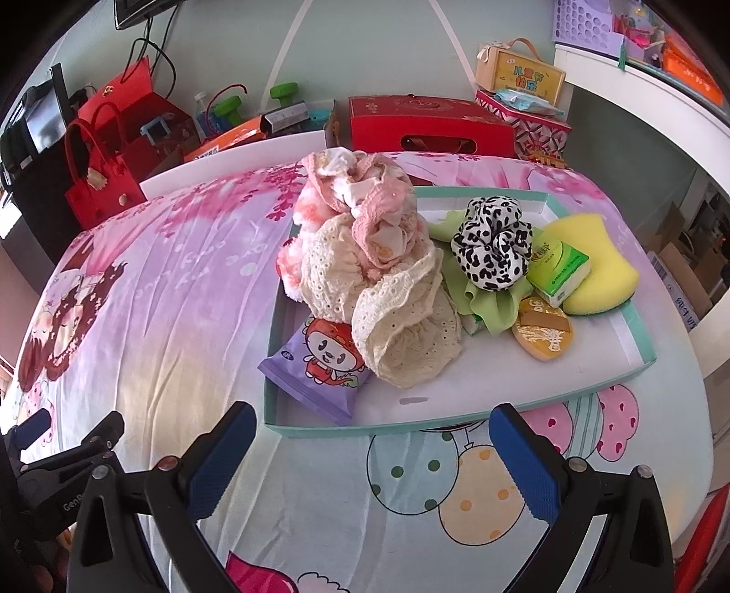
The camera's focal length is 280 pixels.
Input: Depth comparison between the cartoon bear at (319,365) and the cartoon-printed cloth at (159,292): which is farther? Tell me briefly.
Output: I'd go with the cartoon-printed cloth.
Input: From the camera, how far is pixel (354,327)? A rough figure will do. Tell me briefly.
Output: It's about 153 millimeters away.
Input: How far does the green tissue pack at (559,269) lie from the point of view of this shot? A rough figure will do. Tell me briefly.
Output: Estimated at 170 millimeters.
Input: Tell me the distance from the viewpoint to the black-and-white spotted scrunchie at (493,243). A rough figure will do. Tell me briefly.
Output: Maybe 162 millimeters.
Input: The green frilly cloth at (483,305) is how far from the camera? A rough figure will do. Tell me briefly.
Output: The green frilly cloth at (483,305) sits about 170 millimeters away.
Input: How far back from the lens is pixel (214,411)? A rough figure will do. Tell me briefly.
Output: I'd estimate 175 millimeters.
